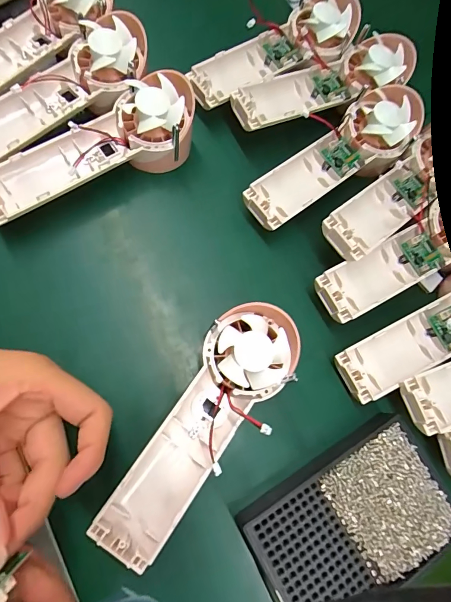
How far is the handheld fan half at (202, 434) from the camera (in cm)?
24.2
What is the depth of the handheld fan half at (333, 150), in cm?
31.1
